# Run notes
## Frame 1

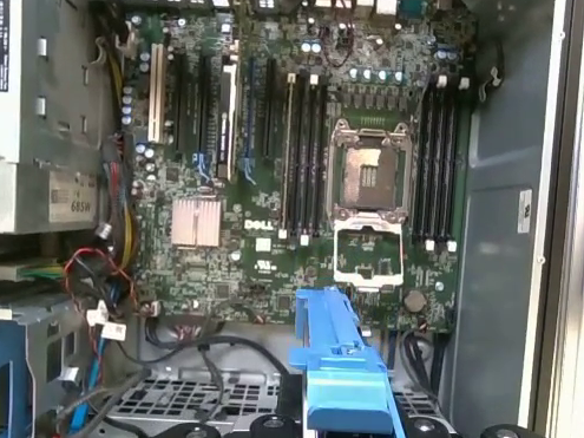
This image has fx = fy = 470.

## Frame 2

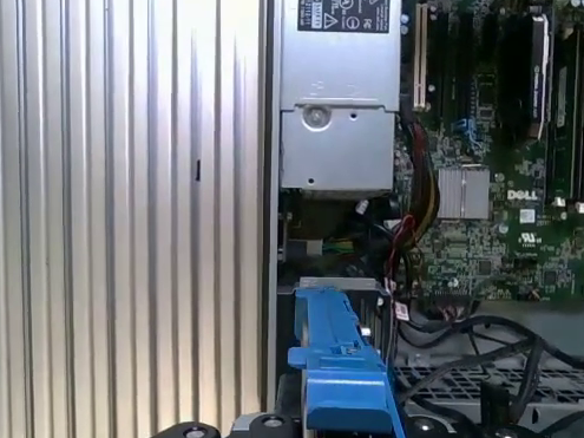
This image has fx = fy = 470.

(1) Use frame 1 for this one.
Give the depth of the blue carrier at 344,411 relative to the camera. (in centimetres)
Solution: Close to 10.3 centimetres.
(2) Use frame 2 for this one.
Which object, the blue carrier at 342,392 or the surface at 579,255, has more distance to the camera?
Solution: That would be the surface at 579,255.
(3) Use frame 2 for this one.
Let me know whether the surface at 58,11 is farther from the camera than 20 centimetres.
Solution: yep
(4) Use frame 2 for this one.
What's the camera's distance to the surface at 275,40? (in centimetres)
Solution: About 27.0 centimetres.
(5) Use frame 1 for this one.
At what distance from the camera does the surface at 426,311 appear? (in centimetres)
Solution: About 44.8 centimetres from the camera.
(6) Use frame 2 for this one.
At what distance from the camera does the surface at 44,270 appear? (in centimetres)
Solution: Roughly 45.9 centimetres.
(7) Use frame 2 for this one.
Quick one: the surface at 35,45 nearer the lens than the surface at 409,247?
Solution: nope
